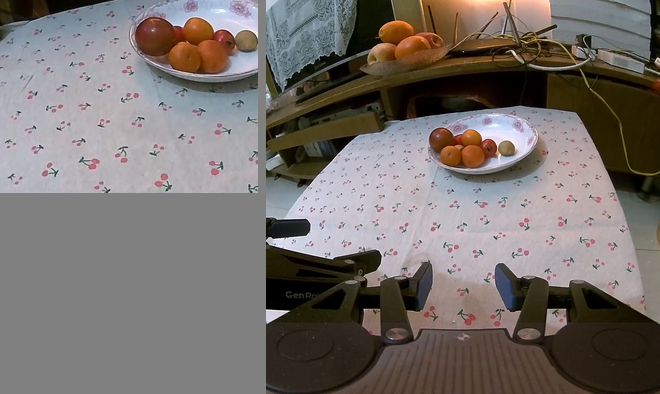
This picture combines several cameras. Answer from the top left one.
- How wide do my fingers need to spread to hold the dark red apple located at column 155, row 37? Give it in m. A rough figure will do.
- 0.04 meters
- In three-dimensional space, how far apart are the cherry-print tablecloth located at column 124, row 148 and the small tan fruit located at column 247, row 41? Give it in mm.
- 188 millimeters
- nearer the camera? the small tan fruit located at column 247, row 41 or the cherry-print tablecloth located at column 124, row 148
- The cherry-print tablecloth
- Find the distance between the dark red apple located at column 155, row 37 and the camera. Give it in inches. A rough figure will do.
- 12 inches
